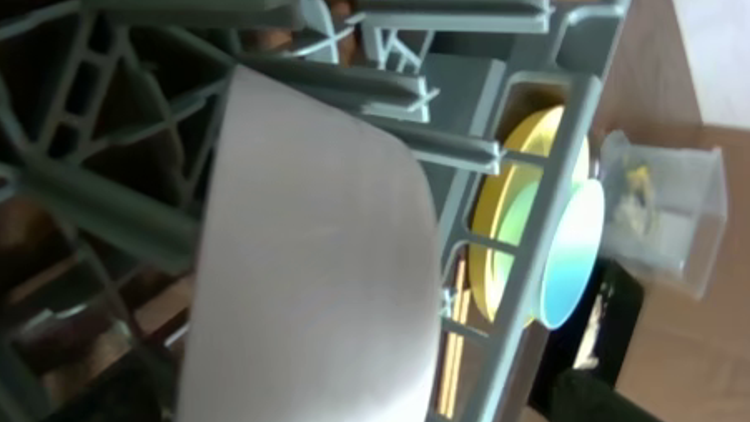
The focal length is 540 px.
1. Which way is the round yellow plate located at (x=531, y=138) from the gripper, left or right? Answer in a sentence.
Pretty sure it's right.
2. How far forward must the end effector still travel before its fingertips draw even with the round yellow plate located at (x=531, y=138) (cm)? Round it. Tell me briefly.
Something like 30 cm.
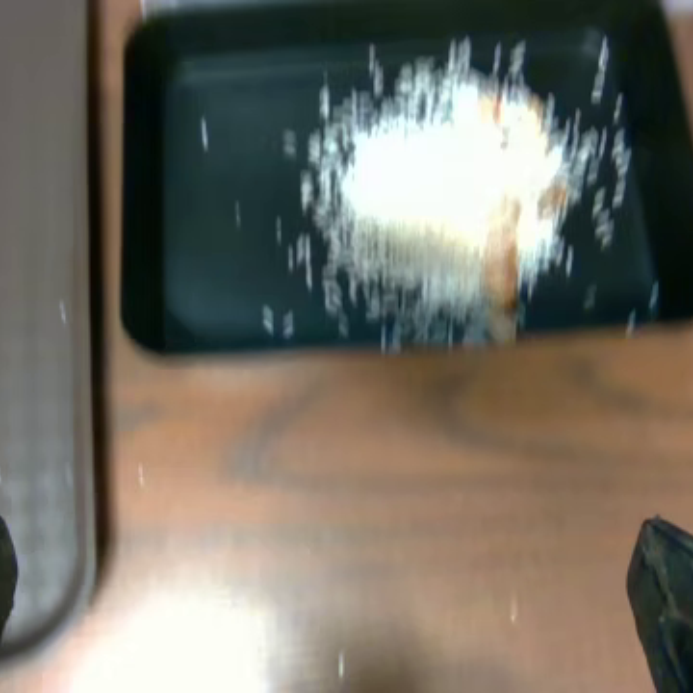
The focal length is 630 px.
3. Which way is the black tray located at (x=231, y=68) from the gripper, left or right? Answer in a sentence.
Pretty sure it's left.
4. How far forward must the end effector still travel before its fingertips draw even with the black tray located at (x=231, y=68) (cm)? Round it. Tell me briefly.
Something like 31 cm.
